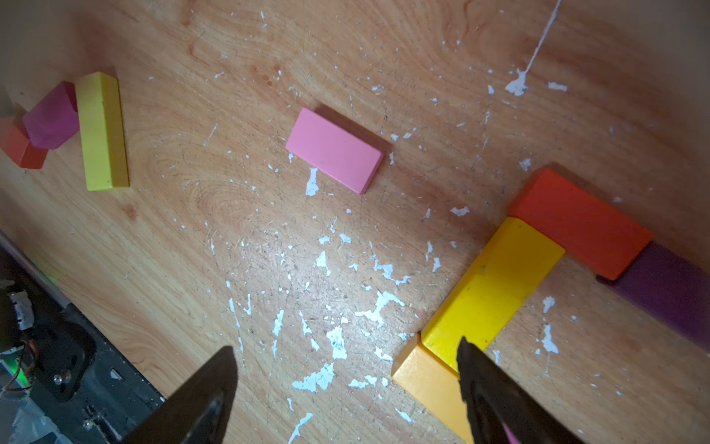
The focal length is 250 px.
**Question:** If you stretched a string from the spot at pixel column 299, row 107 straight to the pink block at column 333, row 149, how long would it be?
**Answer:** ~4.7 centimetres

**Question:** Depth of the pink block at column 333, row 149 from the viewer?
**Answer:** ~16.0 centimetres

**Question:** How far does the spot at pixel column 246, row 339 lie from the point of view of this shot?
**Answer:** ~20.2 centimetres

**Question:** What's the spatial distance between the spot at pixel column 70, row 208 and the spot at pixel column 83, row 241?
**Answer:** ~3.2 centimetres

**Question:** I need to know which is nearer the camera, the spot at pixel column 70, row 208 or the spot at pixel column 143, row 429.
**Answer:** The spot at pixel column 143, row 429

